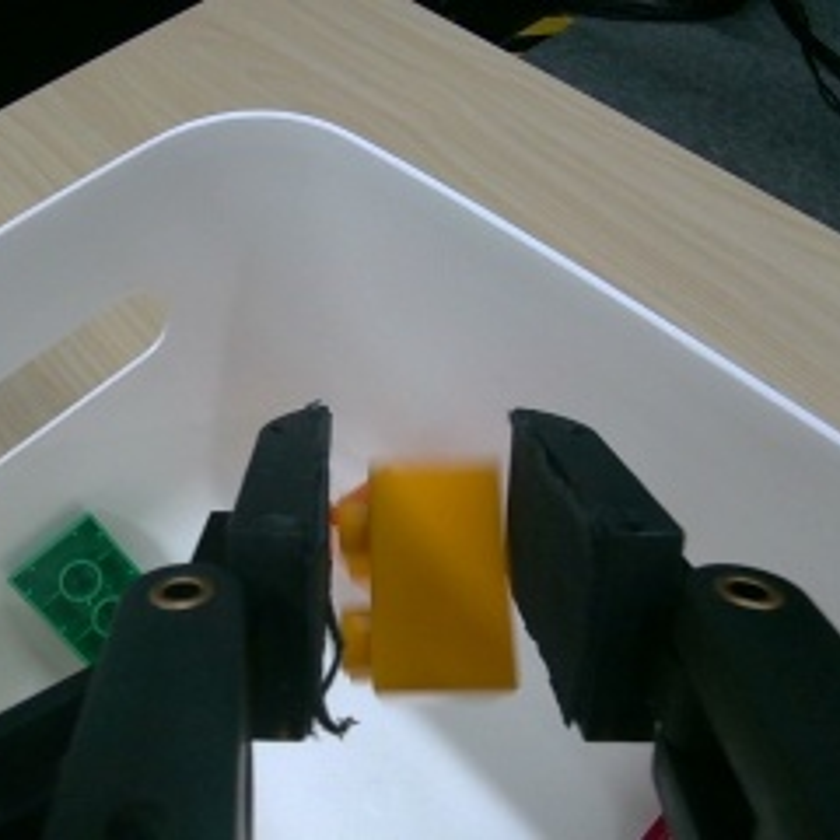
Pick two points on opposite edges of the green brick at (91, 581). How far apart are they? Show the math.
Physical size: about 3.1 cm
Opposite edges: (49, 621), (124, 552)
Size in the image = sqrt((124 - 49)^2 + (621 - 552)^2) = 102 px
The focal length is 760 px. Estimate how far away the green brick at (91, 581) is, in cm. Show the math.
Depth = focal length * physical size / size in the image = 760 * 3.1 / 102 = 23.1 cm
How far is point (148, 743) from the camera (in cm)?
5.2
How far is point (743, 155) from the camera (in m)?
1.283
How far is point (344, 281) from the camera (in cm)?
21.8
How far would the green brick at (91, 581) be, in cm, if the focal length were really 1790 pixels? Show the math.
Depth = focal length * physical size / size in the image = 1790 * 3.1 / 102 = 54.4 cm
